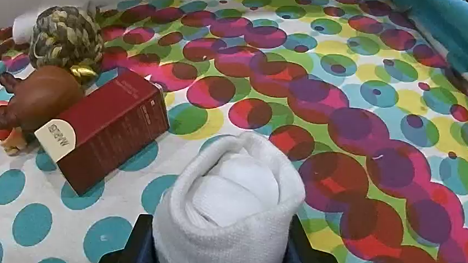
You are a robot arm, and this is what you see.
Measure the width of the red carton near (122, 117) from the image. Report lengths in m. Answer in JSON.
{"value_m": 0.037}

